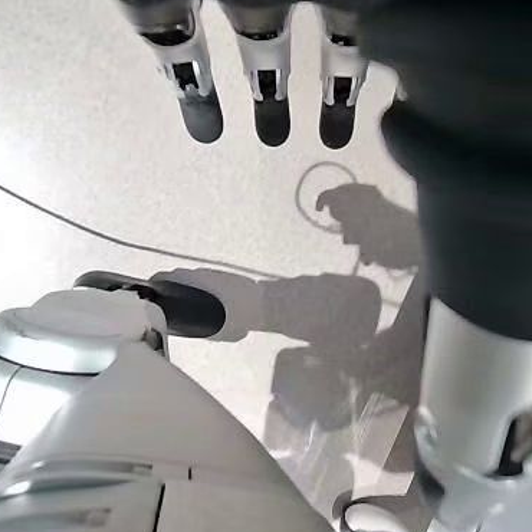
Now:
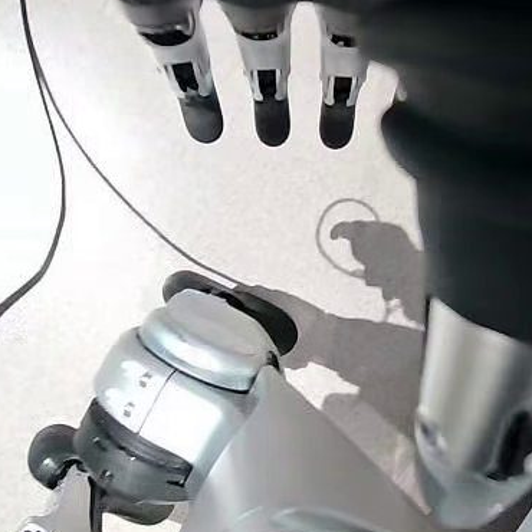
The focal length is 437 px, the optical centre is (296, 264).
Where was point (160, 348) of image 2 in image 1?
[3, 349]
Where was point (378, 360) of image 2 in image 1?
[311, 314]
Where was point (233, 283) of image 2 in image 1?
[147, 274]
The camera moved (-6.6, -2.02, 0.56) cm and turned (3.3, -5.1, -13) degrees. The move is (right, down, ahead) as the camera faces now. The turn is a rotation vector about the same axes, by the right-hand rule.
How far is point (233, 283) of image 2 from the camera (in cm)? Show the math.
In image 1: (147, 274)
Lens distortion: small
Corrected for the turn = (147, 274) rotated by (-3.3, 5.1, 13) degrees = (188, 270)
Parallax in x = 188 − 233 = -45 px
Pixels from centre = 188 − 296 = -108 px
Depth = (focal length × move right − pixels from centre × move ahead) / parallax = (437 × (-6.6) − (-108) × 0.56) / (-45) = (-2884.2 − (-60.48)) / (-45) = -2823.72 / (-45) = 62.7 cm
